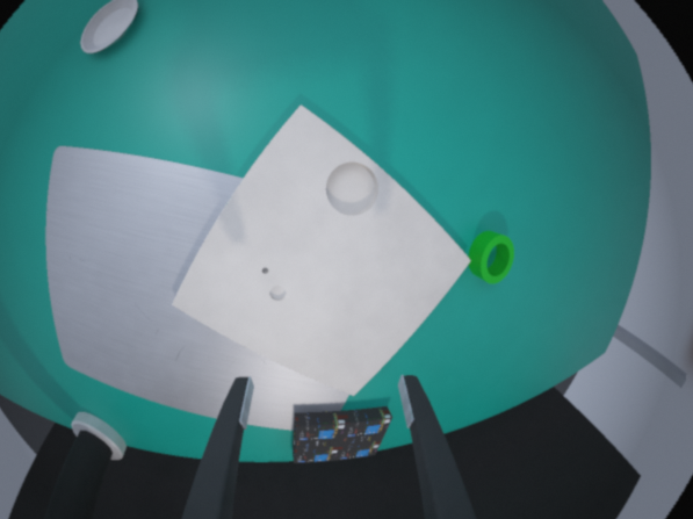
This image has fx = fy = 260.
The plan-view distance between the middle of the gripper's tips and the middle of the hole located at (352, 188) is 10 cm.
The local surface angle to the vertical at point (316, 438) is 90°.
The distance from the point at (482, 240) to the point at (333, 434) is 24 cm.
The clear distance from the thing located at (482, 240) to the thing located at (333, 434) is 17 cm.
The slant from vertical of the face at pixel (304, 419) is 1°.
